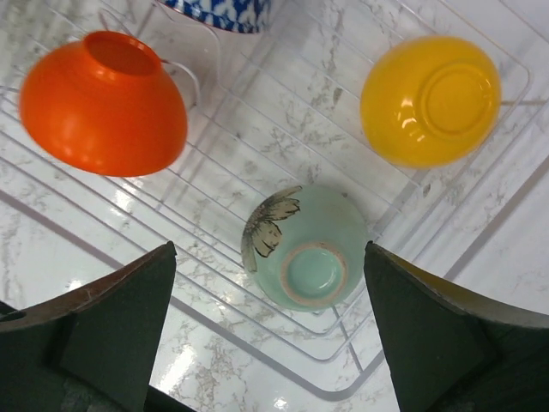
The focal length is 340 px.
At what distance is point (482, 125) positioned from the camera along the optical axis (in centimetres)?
24.4

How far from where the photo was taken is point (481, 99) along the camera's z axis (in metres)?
0.236

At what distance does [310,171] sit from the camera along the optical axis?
0.329m

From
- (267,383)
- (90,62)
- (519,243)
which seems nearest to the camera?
(90,62)

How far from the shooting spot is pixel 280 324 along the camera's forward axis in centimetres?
36.7

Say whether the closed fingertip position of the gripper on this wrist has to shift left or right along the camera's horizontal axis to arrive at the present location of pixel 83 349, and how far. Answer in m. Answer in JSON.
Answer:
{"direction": "left", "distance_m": 0.042}

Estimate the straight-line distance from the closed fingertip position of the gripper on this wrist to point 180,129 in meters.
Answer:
0.132

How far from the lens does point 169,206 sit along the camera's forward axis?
1.118ft

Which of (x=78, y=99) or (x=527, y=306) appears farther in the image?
(x=527, y=306)

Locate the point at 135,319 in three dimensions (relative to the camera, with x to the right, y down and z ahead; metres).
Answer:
(-0.044, 0.036, 0.106)

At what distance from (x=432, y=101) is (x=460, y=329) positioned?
0.678 feet

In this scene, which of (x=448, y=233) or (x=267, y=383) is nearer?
(x=448, y=233)

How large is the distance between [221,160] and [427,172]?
7.92 inches

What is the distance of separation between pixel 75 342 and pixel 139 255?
0.296 metres

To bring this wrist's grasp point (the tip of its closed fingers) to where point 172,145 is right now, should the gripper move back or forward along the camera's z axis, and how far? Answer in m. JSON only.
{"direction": "forward", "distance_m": 0.086}

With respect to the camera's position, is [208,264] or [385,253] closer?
[385,253]

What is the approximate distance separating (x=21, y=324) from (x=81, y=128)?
0.165m

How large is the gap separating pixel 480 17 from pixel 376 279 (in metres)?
0.291

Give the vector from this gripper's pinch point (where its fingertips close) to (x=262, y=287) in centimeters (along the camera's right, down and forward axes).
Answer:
(-0.7, 4.9, 13.8)

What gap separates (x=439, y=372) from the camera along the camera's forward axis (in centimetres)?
8.4

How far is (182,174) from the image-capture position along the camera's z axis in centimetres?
33.3

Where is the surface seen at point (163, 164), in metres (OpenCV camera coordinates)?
(-0.078, -0.030, 0.237)

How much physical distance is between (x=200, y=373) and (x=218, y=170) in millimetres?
236

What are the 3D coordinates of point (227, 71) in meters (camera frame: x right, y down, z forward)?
(-0.042, -0.125, 0.310)

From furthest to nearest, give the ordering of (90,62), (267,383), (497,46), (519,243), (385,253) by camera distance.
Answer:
1. (267,383)
2. (519,243)
3. (497,46)
4. (90,62)
5. (385,253)

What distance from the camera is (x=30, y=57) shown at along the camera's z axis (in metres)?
0.313

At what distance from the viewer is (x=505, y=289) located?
0.350 metres
